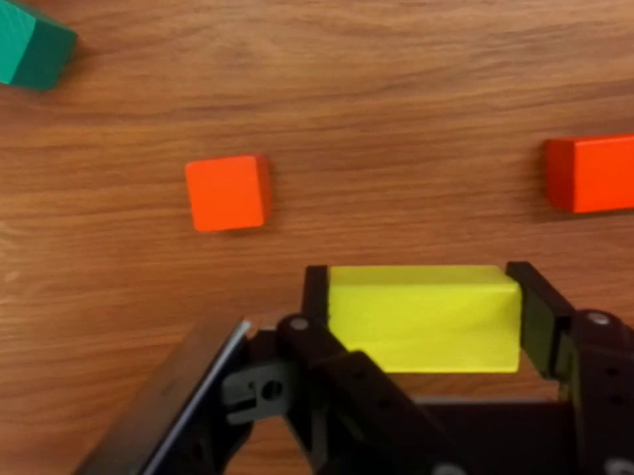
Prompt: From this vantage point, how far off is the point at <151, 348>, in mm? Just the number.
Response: 264

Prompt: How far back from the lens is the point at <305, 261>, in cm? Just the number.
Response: 24.5

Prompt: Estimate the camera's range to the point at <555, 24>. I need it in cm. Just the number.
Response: 21.1

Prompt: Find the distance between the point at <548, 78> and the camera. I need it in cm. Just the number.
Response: 21.6

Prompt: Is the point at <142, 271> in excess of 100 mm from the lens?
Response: yes

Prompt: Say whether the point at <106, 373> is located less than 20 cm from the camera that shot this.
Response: no

